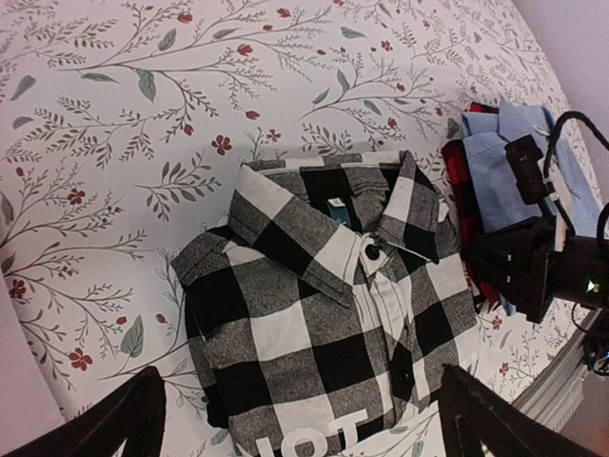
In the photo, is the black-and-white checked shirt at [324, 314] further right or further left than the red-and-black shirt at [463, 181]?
left
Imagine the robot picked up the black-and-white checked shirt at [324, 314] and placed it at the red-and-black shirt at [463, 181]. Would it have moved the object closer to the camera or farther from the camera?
farther
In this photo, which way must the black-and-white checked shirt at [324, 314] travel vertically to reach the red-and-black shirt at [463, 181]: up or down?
up
